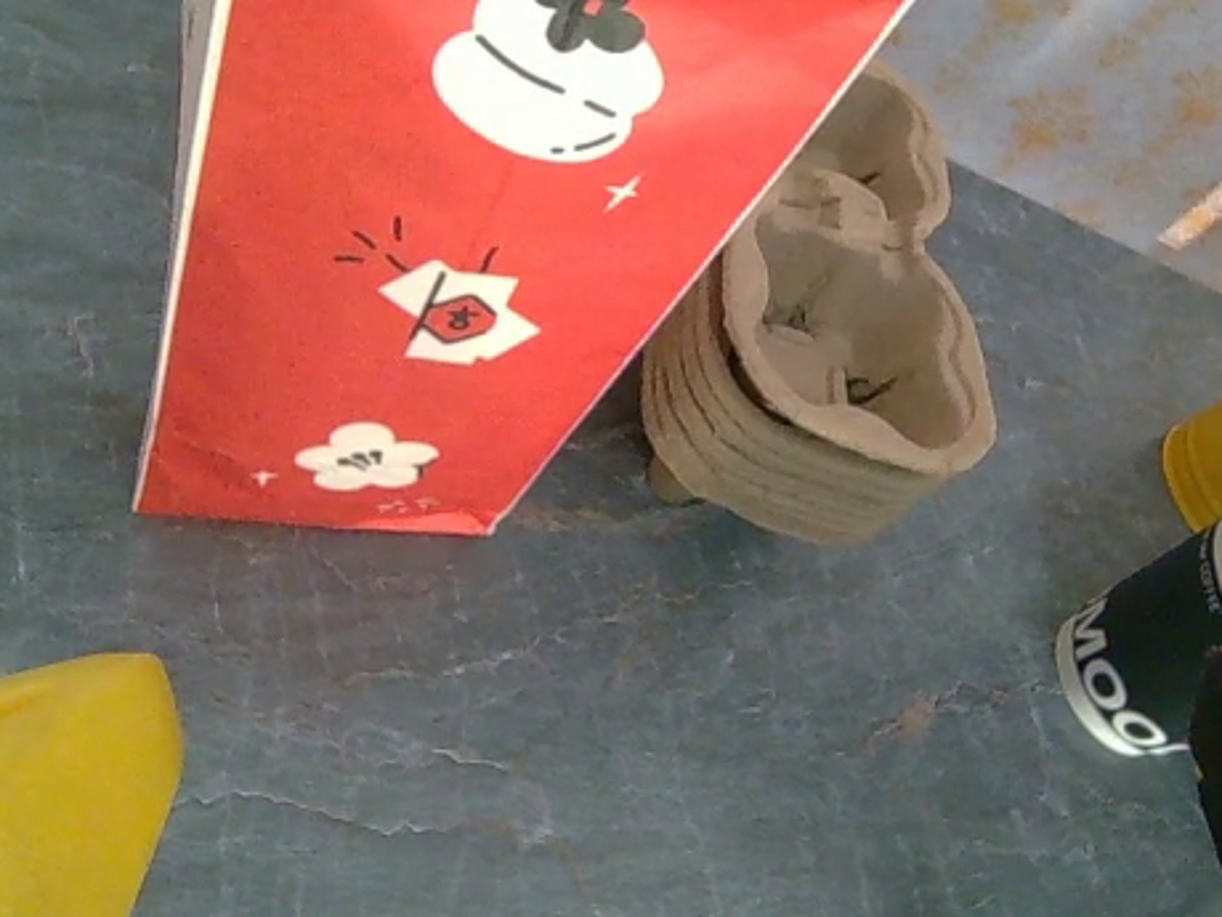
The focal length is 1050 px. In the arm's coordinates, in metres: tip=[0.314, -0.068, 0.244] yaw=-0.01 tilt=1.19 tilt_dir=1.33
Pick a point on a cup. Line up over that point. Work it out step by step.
Cup: pixel (1135, 652)
Spot straight below the gripper: below the image
Offset right in the image ≈ 0.303 m
Offset up in the image ≈ 0.120 m
Image right, in the arm's axes = (cos(yaw), sin(yaw)) = (cos(-0.01), sin(-0.01)) = (1.000, -0.010)
Image up, in the arm's axes = (-sin(yaw), cos(yaw)) = (0.010, 1.000)
Move = offset right × image right + offset up × image up = 0.303 × (1.000, -0.010) + 0.120 × (0.010, 1.000) = (0.304, 0.117) m
Target = tip + move = (0.314, -0.068) + (0.304, 0.117) = (0.618, 0.049) m
Distance to move = √(0.304² + 0.117²) = 0.326 m
Lined up to begin with (within 0.02 m)? 0.326 ≥ 0.02, so no
